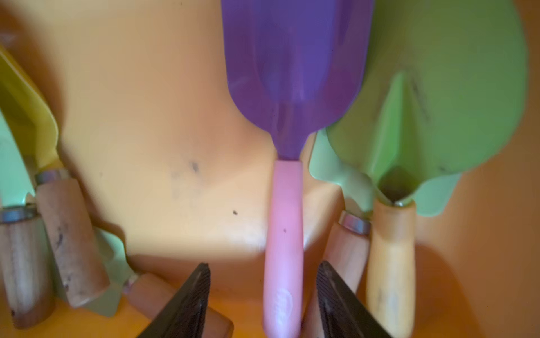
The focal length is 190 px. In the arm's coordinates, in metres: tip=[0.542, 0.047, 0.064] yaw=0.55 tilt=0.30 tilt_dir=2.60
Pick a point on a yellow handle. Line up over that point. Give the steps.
Yellow handle: at (391, 288)
Going straight down, the gripper lands at: (270, 248)
Gap right in the image ~ 0.064 m
Gap up in the image ~ -0.009 m
Image right, in the arm's axes = (cos(yaw), sin(yaw)) = (cos(0.55), sin(0.55)) = (0.853, 0.523)
Image up, in the arm's axes = (-sin(yaw), cos(yaw)) = (-0.523, 0.853)
Move = gap right * image right + gap up * image up = 0.064 * (0.853, 0.523) + (-0.009) * (-0.523, 0.853) = (0.059, 0.026) m
Target = tip + move = (0.542, 0.047) + (0.059, 0.026) = (0.601, 0.073) m
Length of the move = sqrt(0.059**2 + 0.026**2) = 0.064 m
Lined up to begin with (within 0.02 m)? 0.064 >= 0.02, so no
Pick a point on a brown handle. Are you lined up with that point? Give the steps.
Brown handle: at (59, 195)
Going straight down, the gripper lands at: (270, 248)
Gap right in the image ~ -0.144 m
Gap up in the image ~ 0.024 m
Image right, in the arm's axes = (cos(yaw), sin(yaw)) = (cos(0.55), sin(0.55)) = (0.853, 0.523)
Image up, in the arm's axes = (-sin(yaw), cos(yaw)) = (-0.523, 0.853)
Move = gap right * image right + gap up * image up = -0.144 * (0.853, 0.523) + 0.024 * (-0.523, 0.853) = (-0.135, -0.055) m
Target = tip + move = (0.542, 0.047) + (-0.135, -0.055) = (0.407, -0.008) m
Length of the move = sqrt((-0.135)**2 + (-0.055)**2) = 0.146 m
Lined up (within 0.02 m)? 0.146 >= 0.02, so no
